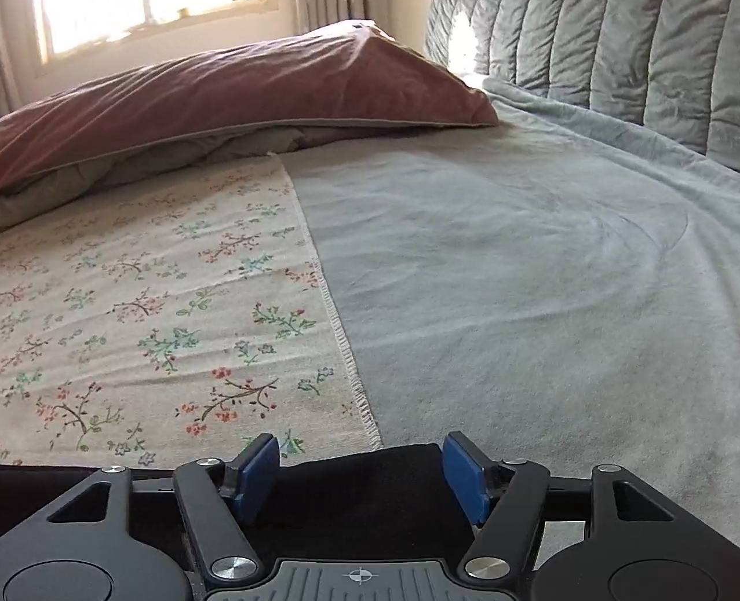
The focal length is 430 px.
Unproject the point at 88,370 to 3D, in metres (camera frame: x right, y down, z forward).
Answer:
(-0.190, 0.044, 0.246)

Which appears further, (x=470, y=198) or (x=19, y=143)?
(x=19, y=143)

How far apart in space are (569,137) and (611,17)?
26.3 cm

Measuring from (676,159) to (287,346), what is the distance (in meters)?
0.586

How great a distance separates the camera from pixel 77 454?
7.40 inches

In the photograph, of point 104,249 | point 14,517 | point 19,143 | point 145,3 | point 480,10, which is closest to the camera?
point 14,517

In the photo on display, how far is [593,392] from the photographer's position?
0.212 m

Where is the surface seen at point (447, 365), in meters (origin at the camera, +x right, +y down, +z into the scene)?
(0.043, 0.036, 0.239)

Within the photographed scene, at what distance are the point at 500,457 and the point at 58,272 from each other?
45.8 cm

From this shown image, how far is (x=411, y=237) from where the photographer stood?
373 mm

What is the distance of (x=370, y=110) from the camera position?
26.27 inches

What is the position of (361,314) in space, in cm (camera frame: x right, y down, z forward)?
(-0.6, 0.9, 28.4)

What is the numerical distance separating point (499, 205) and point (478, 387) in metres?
0.256

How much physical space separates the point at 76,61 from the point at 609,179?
267.9cm

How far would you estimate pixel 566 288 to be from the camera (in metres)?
0.298

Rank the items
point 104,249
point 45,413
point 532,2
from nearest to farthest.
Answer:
point 45,413 → point 104,249 → point 532,2

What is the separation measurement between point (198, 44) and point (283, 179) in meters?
2.114

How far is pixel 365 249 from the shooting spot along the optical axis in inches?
14.12

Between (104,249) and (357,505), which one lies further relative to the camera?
(104,249)

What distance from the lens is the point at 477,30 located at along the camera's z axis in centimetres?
101.1

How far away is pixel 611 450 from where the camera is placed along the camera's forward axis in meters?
0.179

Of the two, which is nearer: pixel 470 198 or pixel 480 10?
pixel 470 198

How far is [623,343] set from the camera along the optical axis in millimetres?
242
